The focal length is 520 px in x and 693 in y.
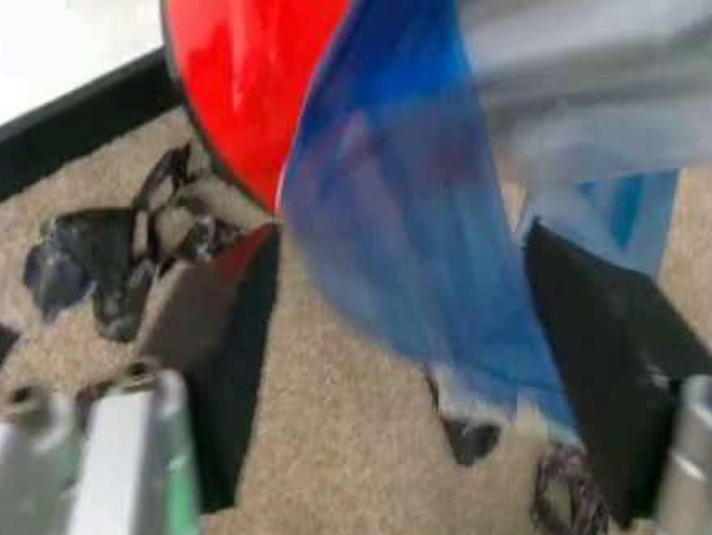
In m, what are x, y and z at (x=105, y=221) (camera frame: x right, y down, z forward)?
(-0.205, -0.028, 0.432)

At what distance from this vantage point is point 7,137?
401 mm

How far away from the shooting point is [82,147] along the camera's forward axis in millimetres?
448

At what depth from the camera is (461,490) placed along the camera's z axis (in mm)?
381

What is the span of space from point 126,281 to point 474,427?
28.4 cm

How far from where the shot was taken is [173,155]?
0.47 metres

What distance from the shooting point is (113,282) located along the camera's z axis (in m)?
0.41

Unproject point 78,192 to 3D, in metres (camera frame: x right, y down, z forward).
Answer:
(-0.233, -0.047, 0.441)

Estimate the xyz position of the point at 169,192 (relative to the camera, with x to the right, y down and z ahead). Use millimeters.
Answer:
(-160, -49, 454)

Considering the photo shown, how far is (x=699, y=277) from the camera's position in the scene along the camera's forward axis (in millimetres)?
495

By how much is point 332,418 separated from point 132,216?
21.0 cm

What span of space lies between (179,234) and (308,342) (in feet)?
0.43

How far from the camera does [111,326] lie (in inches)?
15.69

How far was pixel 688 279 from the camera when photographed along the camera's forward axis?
1.614ft

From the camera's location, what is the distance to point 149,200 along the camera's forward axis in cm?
44.7

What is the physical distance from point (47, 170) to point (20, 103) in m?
0.05

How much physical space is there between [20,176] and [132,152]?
87mm

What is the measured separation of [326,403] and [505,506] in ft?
0.47
